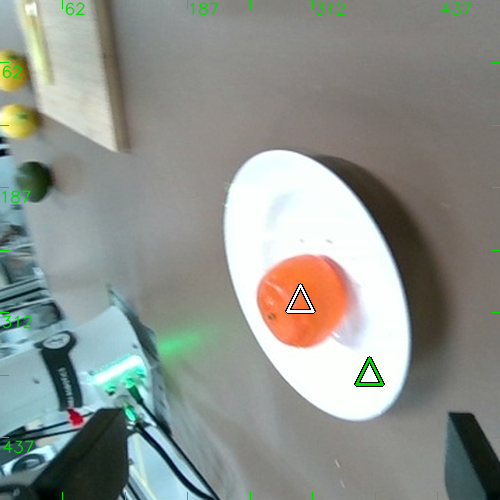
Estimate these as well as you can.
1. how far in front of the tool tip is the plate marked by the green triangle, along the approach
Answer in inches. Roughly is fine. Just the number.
9
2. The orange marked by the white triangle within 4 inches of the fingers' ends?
Nope.
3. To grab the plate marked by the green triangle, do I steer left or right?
right
